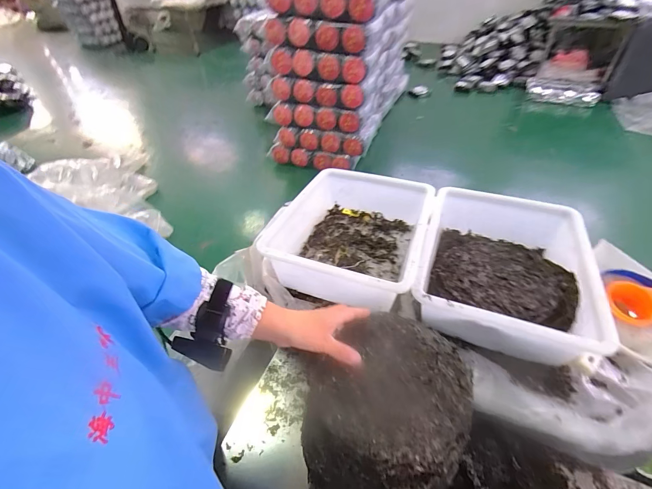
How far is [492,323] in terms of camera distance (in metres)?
0.490

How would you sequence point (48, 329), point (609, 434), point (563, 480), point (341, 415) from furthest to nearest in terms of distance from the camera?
point (563, 480)
point (609, 434)
point (341, 415)
point (48, 329)

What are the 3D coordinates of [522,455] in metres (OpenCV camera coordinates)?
(0.347, 0.372, 0.563)

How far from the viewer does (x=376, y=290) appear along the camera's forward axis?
20.56 inches

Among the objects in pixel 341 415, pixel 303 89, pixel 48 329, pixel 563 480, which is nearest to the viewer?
pixel 48 329

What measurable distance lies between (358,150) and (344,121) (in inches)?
9.22

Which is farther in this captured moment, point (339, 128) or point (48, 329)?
point (339, 128)

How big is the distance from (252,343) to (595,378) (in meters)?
1.040

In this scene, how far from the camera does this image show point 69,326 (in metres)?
0.194

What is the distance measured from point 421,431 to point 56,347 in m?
0.354

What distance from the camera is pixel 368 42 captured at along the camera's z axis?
6.395 feet

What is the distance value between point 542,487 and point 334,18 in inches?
93.19

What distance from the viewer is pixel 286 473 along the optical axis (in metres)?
0.584

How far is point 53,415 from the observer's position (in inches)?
6.73

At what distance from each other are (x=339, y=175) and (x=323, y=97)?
5.616 ft

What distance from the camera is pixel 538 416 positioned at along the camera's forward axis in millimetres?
495

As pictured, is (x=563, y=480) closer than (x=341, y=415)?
No

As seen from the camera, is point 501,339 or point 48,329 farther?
point 501,339

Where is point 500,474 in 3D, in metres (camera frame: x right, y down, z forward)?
(0.292, 0.386, 0.534)

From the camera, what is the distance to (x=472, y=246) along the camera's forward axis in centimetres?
66.8

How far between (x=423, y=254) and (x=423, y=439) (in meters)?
0.311

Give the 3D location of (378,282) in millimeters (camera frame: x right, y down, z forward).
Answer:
(83, 61, 506)

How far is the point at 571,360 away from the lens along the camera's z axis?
1.684 ft
